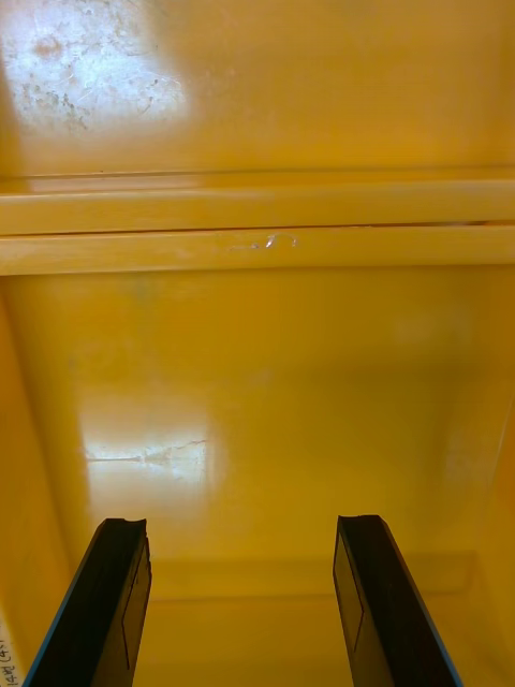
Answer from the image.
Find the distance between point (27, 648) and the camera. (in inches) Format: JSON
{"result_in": 10.0}
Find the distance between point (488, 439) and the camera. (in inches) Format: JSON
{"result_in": 10.6}
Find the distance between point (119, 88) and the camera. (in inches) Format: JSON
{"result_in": 7.9}
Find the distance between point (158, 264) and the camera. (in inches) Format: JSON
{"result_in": 6.5}
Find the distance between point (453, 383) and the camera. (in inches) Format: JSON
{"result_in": 10.0}
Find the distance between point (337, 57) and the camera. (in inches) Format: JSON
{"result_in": 7.7}
